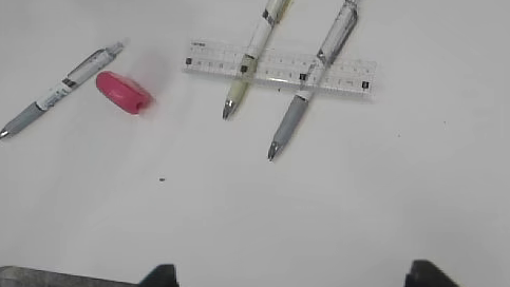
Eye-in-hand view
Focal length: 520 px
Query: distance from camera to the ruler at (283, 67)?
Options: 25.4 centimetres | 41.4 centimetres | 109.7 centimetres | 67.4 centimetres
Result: 41.4 centimetres
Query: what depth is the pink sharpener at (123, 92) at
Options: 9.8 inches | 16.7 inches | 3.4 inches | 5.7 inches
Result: 16.7 inches
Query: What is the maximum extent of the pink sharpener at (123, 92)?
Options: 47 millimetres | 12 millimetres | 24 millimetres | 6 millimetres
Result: 47 millimetres
